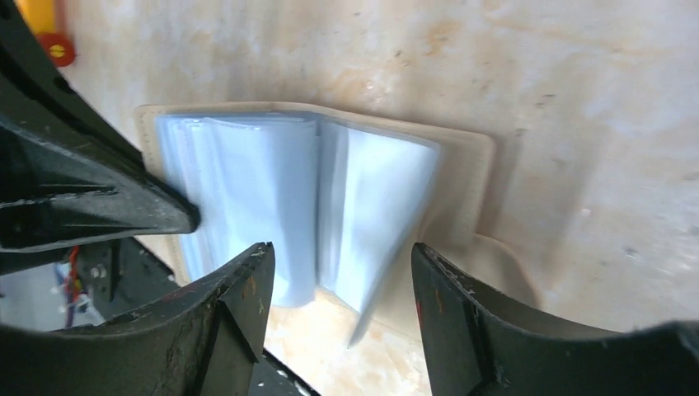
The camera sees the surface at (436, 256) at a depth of 12.3 cm.
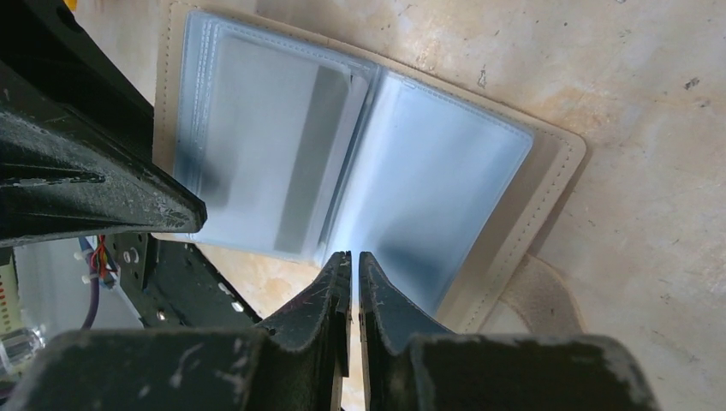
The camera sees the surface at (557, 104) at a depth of 11.1 cm.
